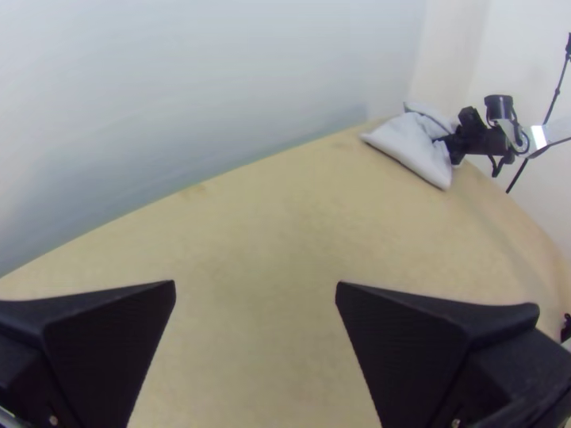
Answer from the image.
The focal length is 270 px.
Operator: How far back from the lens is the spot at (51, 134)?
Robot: 0.300 m
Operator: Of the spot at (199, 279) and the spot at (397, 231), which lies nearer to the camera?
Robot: The spot at (199, 279)
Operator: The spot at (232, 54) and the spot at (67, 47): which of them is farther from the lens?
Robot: The spot at (232, 54)
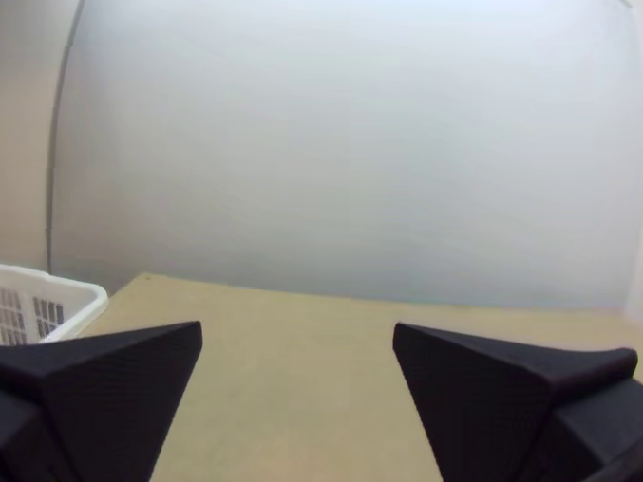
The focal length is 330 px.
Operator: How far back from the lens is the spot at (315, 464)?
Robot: 0.182 m
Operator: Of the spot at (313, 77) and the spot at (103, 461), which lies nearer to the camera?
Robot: The spot at (103, 461)
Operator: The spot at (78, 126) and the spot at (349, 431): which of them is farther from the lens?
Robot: The spot at (78, 126)
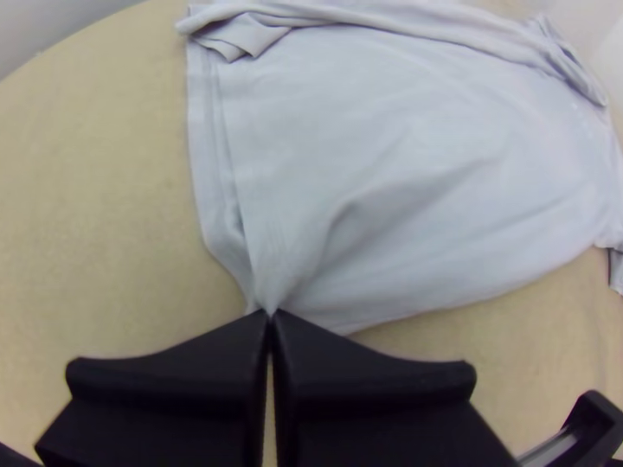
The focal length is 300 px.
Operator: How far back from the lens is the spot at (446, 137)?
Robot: 0.195 m
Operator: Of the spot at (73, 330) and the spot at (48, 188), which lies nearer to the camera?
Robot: The spot at (73, 330)
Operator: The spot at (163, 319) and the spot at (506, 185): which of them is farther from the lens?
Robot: The spot at (506, 185)
